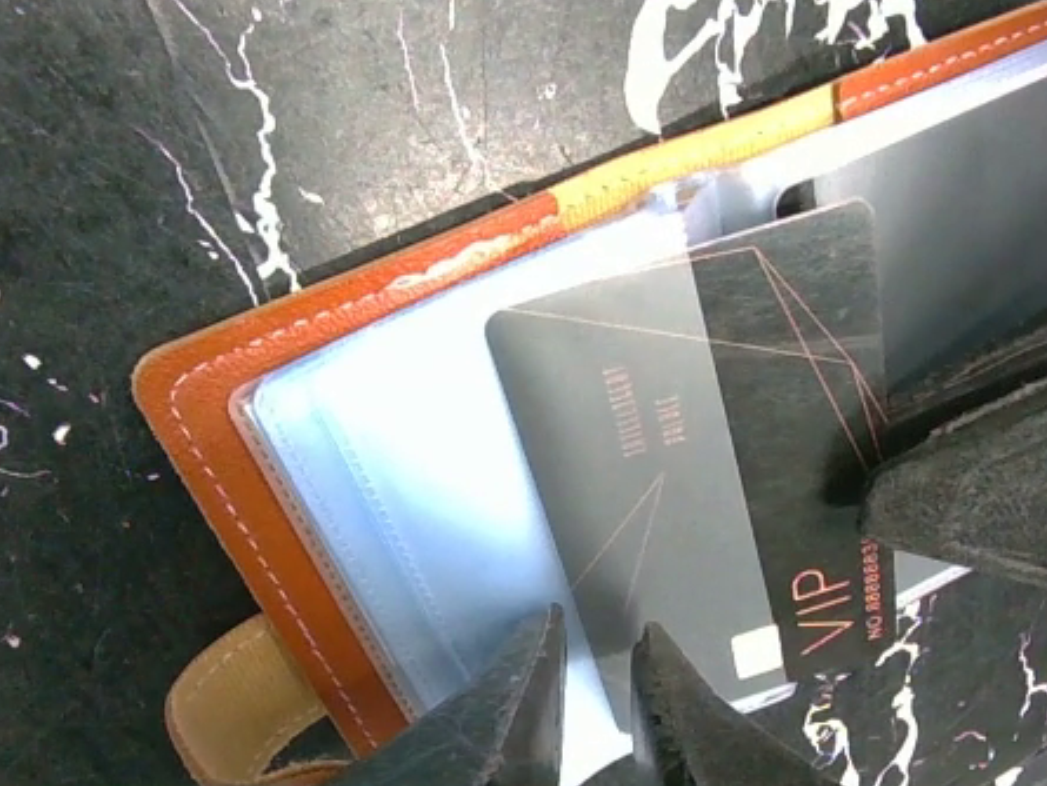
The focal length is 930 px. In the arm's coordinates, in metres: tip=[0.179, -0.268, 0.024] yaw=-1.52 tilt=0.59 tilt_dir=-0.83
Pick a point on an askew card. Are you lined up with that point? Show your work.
Askew card: at (692, 396)
Spot straight below the gripper: (590, 635)
Offset right in the picture ≈ 0.014 m
Offset up in the picture ≈ 0.040 m
Picture right, in the arm's axes = (cos(yaw), sin(yaw)) = (cos(-1.52), sin(-1.52)) = (0.051, -0.999)
Picture up, in the arm's axes = (-sin(yaw), cos(yaw)) = (0.999, 0.051)
Move = offset right * picture right + offset up * picture up = 0.014 * (0.051, -0.999) + 0.040 * (0.999, 0.051) = (0.041, -0.012) m
New position = tip + move = (0.179, -0.268) + (0.041, -0.012) = (0.220, -0.280) m
Distance to move = sqrt(0.041^2 + (-0.012)^2) = 0.043 m
Lined up (within 0.02 m)? 0.043 >= 0.02, so no
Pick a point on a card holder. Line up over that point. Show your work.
Card holder: at (189, 380)
Spot straight below the gripper: (590, 635)
Offset right in the picture ≈ -0.050 m
Offset up in the picture ≈ 0.052 m
Picture right, in the arm's axes = (cos(yaw), sin(yaw)) = (cos(-1.52), sin(-1.52)) = (0.051, -0.999)
Picture up, in the arm's axes = (-sin(yaw), cos(yaw)) = (0.999, 0.051)
Move = offset right * picture right + offset up * picture up = -0.050 * (0.051, -0.999) + 0.052 * (0.999, 0.051) = (0.049, 0.053) m
New position = tip + move = (0.179, -0.268) + (0.049, 0.053) = (0.228, -0.215) m
Distance to move = sqrt(0.049^2 + 0.053^2) = 0.072 m
Lined up already (within 0.02 m)? 0.072 >= 0.02, so no
